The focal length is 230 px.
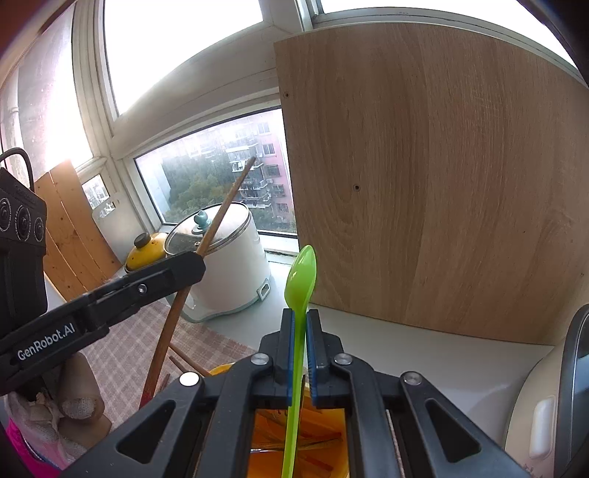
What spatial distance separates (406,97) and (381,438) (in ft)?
0.868

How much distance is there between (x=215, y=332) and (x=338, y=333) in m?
0.215

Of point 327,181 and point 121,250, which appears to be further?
point 121,250

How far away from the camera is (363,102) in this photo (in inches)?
7.69

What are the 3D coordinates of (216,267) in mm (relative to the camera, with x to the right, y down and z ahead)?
(-123, 19, 336)

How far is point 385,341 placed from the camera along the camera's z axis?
12.12 inches

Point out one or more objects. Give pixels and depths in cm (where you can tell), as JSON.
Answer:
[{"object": "green plastic spoon", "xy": [302, 276], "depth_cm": 12.6}, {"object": "wooden board", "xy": [441, 184], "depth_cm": 20.0}, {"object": "yellow-lidded pot", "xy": [147, 250], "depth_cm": 47.7}, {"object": "rice cooker", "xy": [545, 405]}, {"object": "chopstick", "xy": [225, 206]}]

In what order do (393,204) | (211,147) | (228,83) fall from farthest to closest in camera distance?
(211,147) → (228,83) → (393,204)

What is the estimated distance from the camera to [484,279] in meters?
0.219

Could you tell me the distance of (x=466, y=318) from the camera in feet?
0.846

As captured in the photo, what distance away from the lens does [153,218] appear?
2.362ft

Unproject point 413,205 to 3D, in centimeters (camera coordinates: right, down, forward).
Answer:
(13.4, -5.8, 23.0)

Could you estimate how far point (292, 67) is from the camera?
203 millimetres

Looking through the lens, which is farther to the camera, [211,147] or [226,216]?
[211,147]

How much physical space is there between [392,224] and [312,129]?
0.491 feet

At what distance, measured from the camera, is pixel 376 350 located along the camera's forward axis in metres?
0.300

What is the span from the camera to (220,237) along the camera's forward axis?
0.329 m

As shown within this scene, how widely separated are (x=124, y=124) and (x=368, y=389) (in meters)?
0.767
